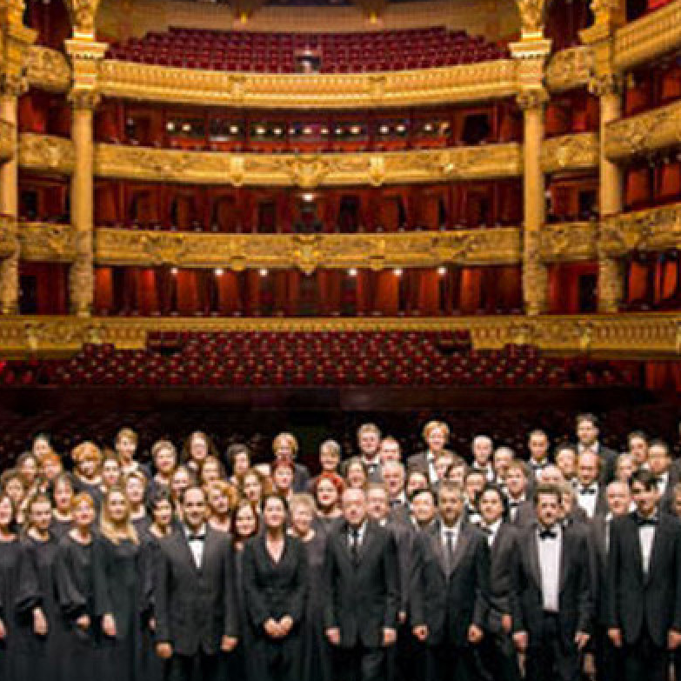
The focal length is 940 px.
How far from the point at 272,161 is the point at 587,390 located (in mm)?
13057

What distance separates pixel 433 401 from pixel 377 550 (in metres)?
11.9

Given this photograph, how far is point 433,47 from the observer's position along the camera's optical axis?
29.1 meters

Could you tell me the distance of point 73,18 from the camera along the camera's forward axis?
25568 millimetres

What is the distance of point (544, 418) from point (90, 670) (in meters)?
11.2

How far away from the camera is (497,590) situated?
6198mm

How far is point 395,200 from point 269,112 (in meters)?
4.66

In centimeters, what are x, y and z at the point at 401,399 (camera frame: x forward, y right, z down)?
(1798, 116, 113)

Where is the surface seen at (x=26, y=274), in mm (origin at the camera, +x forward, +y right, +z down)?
(25921, -8626, -1813)

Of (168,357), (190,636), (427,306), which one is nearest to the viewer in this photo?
(190,636)

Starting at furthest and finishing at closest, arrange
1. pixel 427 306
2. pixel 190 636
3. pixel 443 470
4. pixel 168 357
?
pixel 427 306, pixel 168 357, pixel 443 470, pixel 190 636

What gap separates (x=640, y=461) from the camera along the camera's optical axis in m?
8.88

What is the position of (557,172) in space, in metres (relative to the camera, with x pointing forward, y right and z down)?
(25.81, 5.87, -4.54)

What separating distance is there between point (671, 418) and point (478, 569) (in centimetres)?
1076

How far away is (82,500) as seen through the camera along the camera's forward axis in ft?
20.9

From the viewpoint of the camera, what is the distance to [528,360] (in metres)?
22.6

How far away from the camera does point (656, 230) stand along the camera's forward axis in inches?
871

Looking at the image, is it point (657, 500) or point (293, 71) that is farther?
point (293, 71)

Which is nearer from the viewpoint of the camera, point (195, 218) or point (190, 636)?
point (190, 636)

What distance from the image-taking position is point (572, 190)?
26.5 meters

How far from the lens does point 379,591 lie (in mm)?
6070

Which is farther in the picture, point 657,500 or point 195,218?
point 195,218

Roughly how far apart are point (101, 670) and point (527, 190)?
21.4 metres
